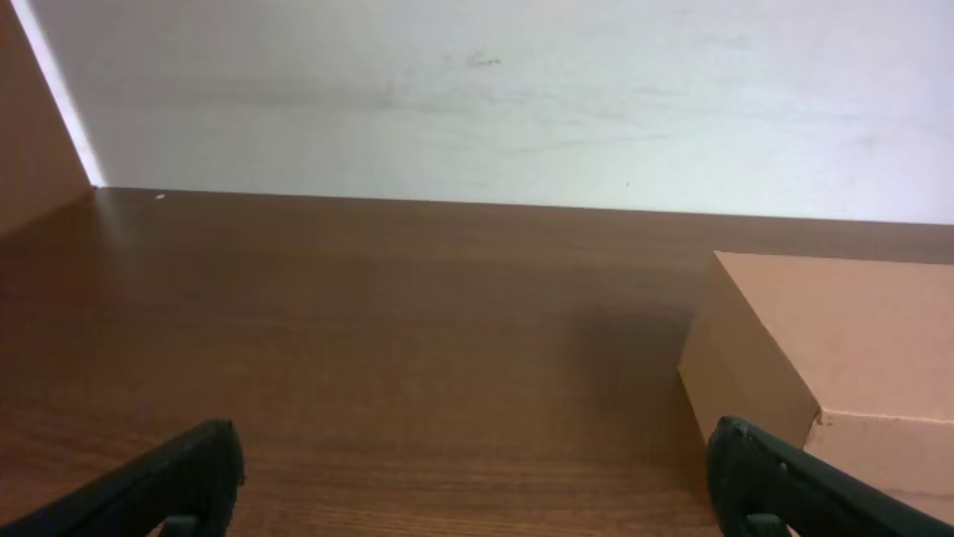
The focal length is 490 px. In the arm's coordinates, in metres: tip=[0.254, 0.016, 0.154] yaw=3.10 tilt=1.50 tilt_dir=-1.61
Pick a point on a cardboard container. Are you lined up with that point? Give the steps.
Cardboard container: pixel (820, 351)
Where the gripper would land if it went straight down: below the image
Offset right in the image ≈ 0.149 m
Offset up in the image ≈ 0.096 m
Image right, in the arm's axes = (cos(yaw), sin(yaw)) = (cos(3.10), sin(3.10)) = (-0.999, 0.042)
Image up, in the arm's axes = (-sin(yaw), cos(yaw)) = (-0.042, -0.999)
Move = offset right × image right + offset up × image up = 0.149 × (-0.999, 0.042) + 0.096 × (-0.042, -0.999) = (-0.153, -0.090) m
Goal = tip + move = (0.254, 0.016) + (-0.153, -0.090) = (0.101, -0.074) m
Length of the move = √((-0.153)² + (-0.090)²) = 0.178 m
Lined up (within 0.02 m)? 0.178 ≥ 0.02, so no
